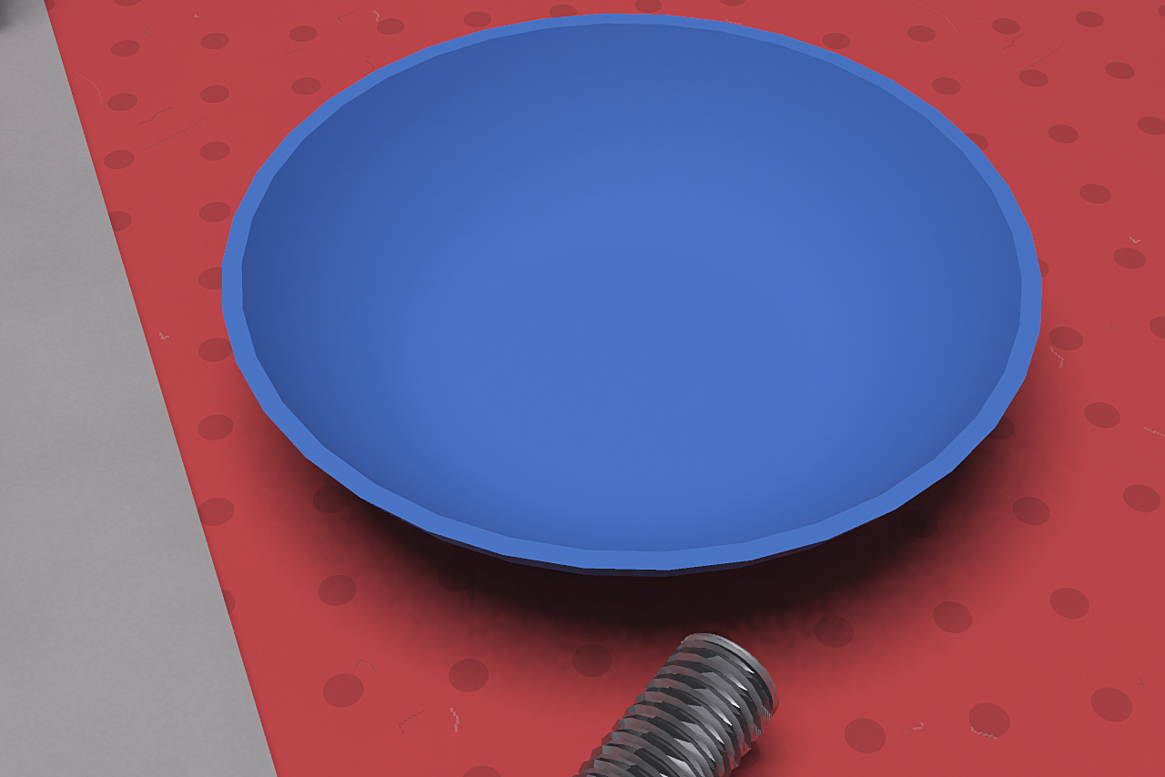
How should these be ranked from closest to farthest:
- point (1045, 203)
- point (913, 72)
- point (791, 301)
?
1. point (791, 301)
2. point (1045, 203)
3. point (913, 72)

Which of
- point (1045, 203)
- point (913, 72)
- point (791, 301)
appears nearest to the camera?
point (791, 301)

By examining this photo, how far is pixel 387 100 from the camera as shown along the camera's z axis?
30.0cm

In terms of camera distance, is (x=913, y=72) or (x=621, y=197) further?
(x=913, y=72)

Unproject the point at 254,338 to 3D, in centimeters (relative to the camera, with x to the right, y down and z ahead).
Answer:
(-4.8, -0.7, 25.8)

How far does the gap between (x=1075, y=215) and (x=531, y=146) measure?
0.325ft

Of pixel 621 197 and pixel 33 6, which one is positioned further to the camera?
pixel 33 6

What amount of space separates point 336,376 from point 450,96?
0.062 m

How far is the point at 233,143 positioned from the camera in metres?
0.333

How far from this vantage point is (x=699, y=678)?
228 mm

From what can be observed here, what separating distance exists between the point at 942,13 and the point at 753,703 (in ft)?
0.609

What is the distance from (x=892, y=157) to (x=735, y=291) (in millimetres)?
35

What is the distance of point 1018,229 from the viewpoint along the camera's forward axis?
0.273 meters

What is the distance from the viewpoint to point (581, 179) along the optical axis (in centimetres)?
31.3

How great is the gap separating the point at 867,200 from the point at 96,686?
14.7 cm

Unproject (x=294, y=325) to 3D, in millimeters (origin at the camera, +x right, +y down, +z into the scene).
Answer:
(-45, -10, 273)

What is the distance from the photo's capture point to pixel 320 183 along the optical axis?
0.290 meters

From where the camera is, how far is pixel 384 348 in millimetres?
285

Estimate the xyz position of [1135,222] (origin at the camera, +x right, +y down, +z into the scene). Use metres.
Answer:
(0.100, -0.030, 0.317)

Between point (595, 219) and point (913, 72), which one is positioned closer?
point (595, 219)

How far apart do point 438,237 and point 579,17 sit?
48 mm

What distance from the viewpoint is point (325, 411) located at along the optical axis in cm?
26.2

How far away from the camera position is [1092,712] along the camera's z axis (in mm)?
246
